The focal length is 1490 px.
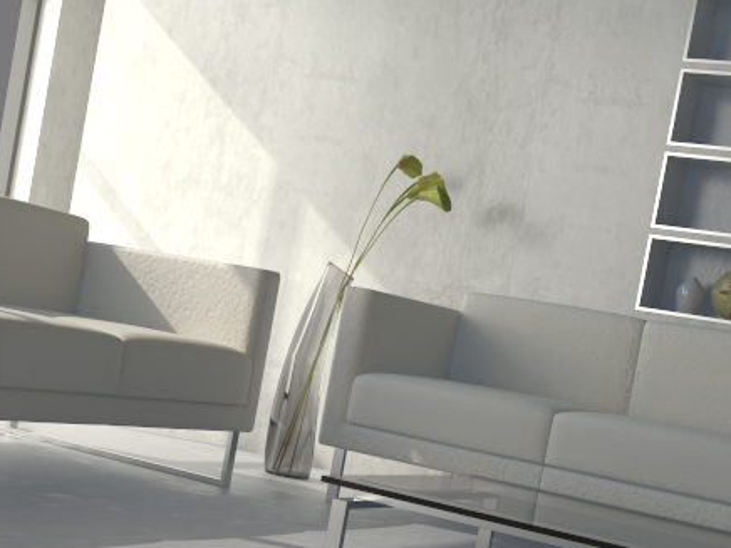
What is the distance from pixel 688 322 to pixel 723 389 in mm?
361

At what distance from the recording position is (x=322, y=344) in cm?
449

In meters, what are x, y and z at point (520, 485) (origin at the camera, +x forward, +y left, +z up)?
(3.40, -0.36, -0.48)

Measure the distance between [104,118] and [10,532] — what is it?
10.2 feet

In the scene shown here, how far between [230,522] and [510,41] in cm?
216

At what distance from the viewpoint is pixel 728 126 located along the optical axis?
185 inches

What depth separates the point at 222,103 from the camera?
531cm

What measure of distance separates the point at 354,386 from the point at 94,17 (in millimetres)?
3452

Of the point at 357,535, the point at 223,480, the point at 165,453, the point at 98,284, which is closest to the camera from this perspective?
the point at 357,535

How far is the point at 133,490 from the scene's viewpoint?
3524mm

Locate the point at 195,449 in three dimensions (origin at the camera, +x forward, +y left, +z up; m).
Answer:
(4.80, 0.55, -0.57)

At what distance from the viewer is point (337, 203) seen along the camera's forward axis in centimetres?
505

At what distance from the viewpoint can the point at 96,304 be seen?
4.18m

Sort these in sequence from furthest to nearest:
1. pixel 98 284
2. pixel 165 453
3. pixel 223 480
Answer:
pixel 165 453
pixel 98 284
pixel 223 480

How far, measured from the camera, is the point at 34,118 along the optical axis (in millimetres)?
6666

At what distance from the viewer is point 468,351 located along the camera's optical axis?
14.8 feet

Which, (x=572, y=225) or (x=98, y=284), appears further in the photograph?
(x=572, y=225)

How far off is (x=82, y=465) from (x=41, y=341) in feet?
2.56

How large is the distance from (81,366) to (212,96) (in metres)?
2.22

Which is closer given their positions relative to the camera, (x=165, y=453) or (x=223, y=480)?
(x=223, y=480)

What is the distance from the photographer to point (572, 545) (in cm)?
263

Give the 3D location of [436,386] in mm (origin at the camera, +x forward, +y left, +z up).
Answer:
(3900, -187, -296)

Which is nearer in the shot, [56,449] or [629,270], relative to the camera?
[56,449]
